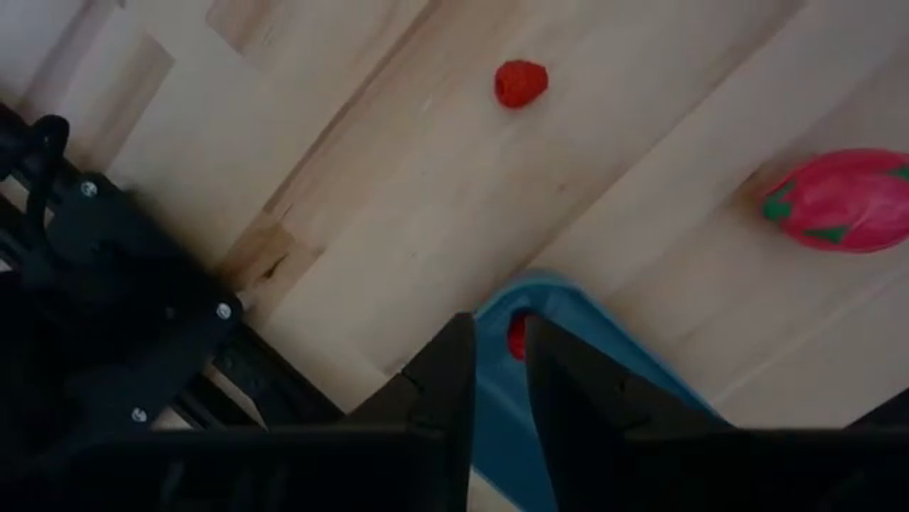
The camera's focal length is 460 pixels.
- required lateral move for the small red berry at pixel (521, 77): Right.
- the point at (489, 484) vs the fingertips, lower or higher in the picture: Lower.
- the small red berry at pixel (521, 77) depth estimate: 22.7 cm.
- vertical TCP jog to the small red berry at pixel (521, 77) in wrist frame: 6.3 cm up.
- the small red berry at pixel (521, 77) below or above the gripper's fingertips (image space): Above.
